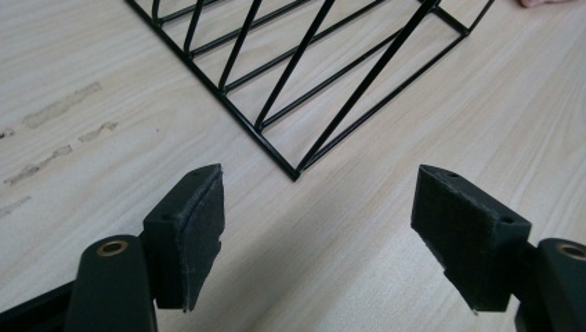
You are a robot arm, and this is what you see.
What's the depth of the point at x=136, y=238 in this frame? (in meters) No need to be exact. 0.07 m
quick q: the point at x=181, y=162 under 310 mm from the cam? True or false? True
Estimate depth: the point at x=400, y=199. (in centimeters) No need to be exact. 17 cm
